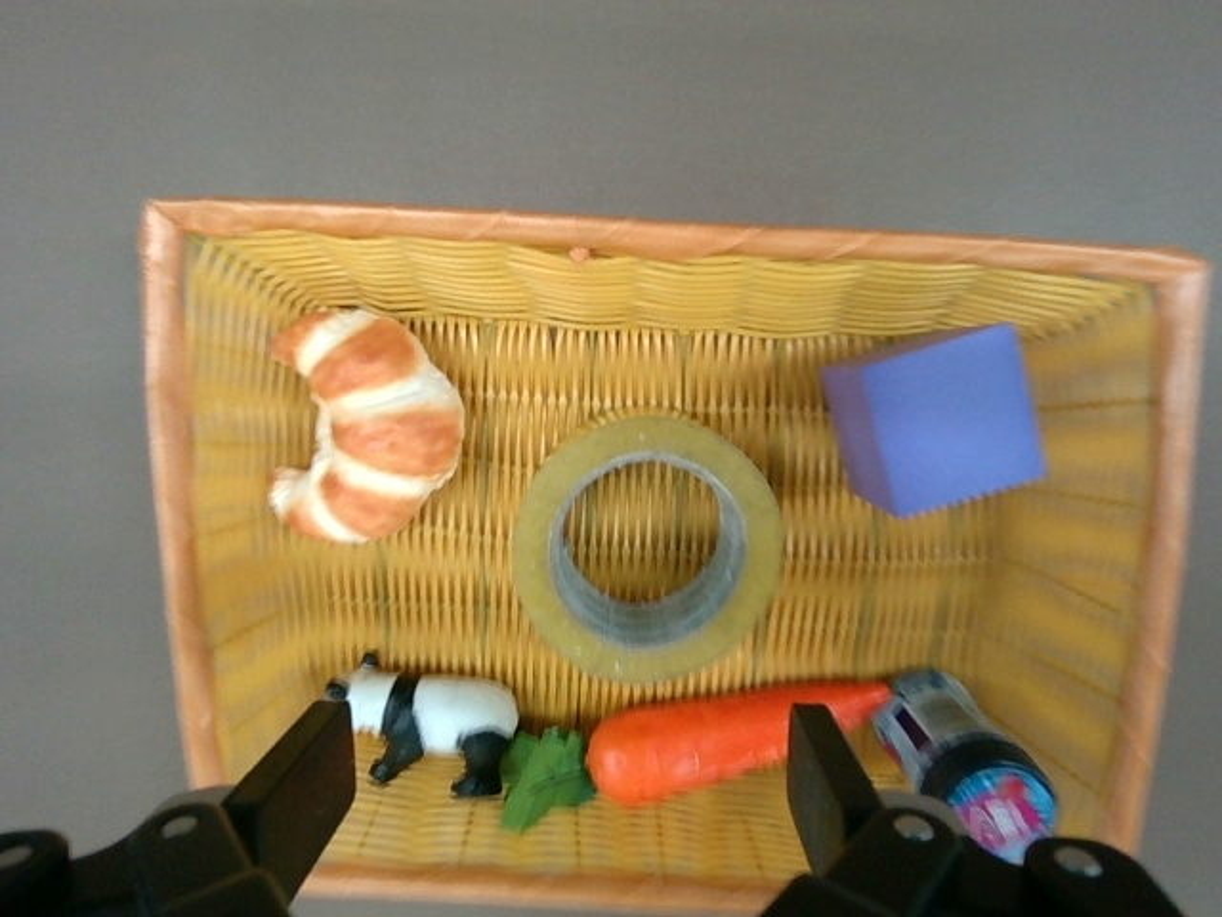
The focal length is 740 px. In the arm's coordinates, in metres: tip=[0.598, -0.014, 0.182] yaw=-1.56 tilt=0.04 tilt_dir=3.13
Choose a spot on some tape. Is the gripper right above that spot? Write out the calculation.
Tape: at (625, 640)
Spot straight below the gripper: (596, 544)
Error right in the image ≈ 0.013 m
Error up in the image ≈ -0.032 m
Image right, in the arm's axes = (cos(yaw), sin(yaw)) = (cos(-1.56), sin(-1.56)) = (0.011, -1.000)
Image up, in the arm's axes = (-sin(yaw), cos(yaw)) = (1.000, 0.011)
Move = error right × image right + error up × image up = 0.013 × (0.011, -1.000) + (-0.032) × (1.000, 0.011) = (-0.032, -0.013) m
Target = tip + move = (0.598, -0.014) + (-0.032, -0.013) = (0.566, -0.027) m
Distance to move = √((-0.032)² + (-0.013)²) = 0.035 m
Lined up (within 0.02 m)? 0.035 ≥ 0.02, so no
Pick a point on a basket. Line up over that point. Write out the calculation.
Basket: at (1037, 591)
Spot straight below the gripper: (596, 544)
Error right in the image ≈ 0.201 m
Error up in the image ≈ -0.020 m
Image right, in the arm's axes = (cos(yaw), sin(yaw)) = (cos(-1.56), sin(-1.56)) = (0.011, -1.000)
Image up, in the arm's axes = (-sin(yaw), cos(yaw)) = (1.000, 0.011)
Move = error right × image right + error up × image up = 0.201 × (0.011, -1.000) + (-0.020) × (1.000, 0.011) = (-0.018, -0.201) m
Target = tip + move = (0.598, -0.014) + (-0.018, -0.201) = (0.580, -0.215) m
Distance to move = √((-0.018)² + (-0.201)²) = 0.202 m
Lined up before the move (within 0.02 m)? 0.202 ≥ 0.02, so no
